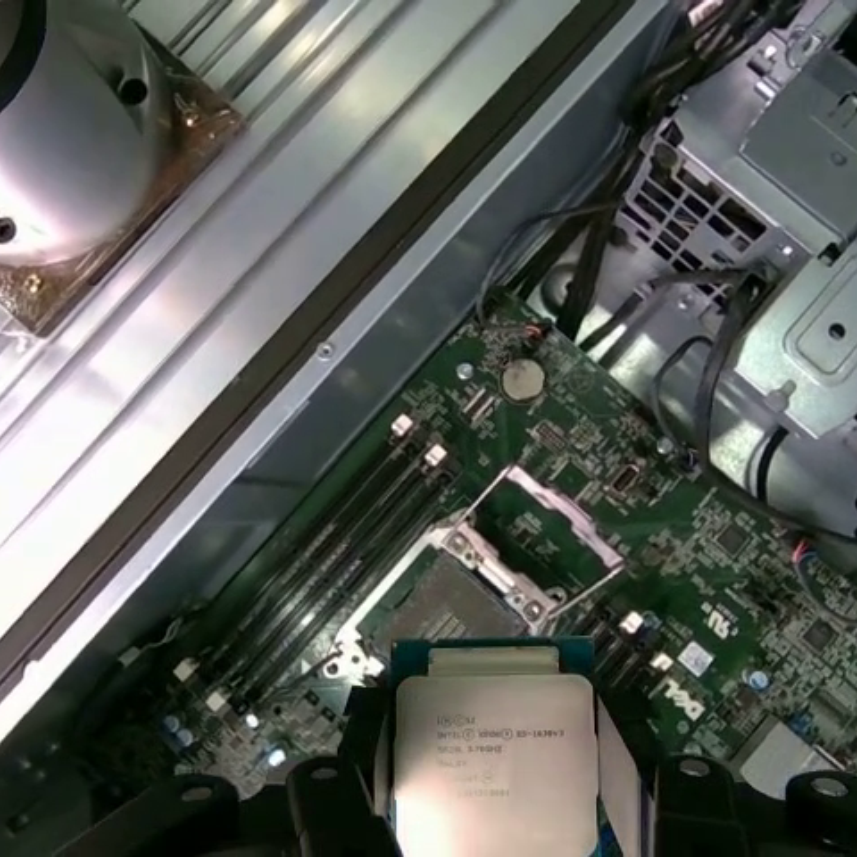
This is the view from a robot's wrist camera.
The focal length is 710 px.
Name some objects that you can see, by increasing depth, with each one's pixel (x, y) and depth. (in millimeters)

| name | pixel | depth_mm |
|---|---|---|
| black cable | [615, 183] | 329 |
| black cable | [770, 449] | 334 |
| black cable | [632, 302] | 355 |
| black cable | [532, 272] | 357 |

